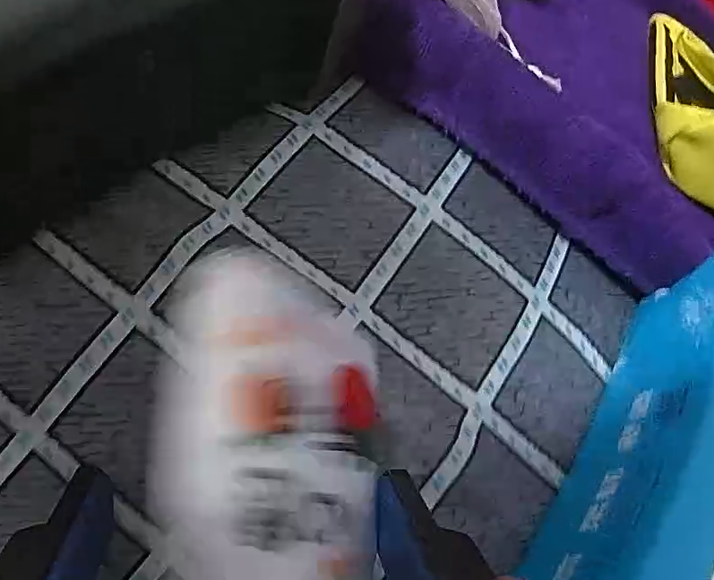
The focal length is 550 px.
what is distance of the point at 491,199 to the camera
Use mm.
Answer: 171
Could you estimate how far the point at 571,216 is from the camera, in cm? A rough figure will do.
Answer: 17
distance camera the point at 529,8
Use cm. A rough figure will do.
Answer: 22
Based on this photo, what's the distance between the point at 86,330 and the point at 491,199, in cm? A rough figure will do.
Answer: 13
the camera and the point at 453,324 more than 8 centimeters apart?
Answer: yes
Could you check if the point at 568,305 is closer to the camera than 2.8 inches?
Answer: no
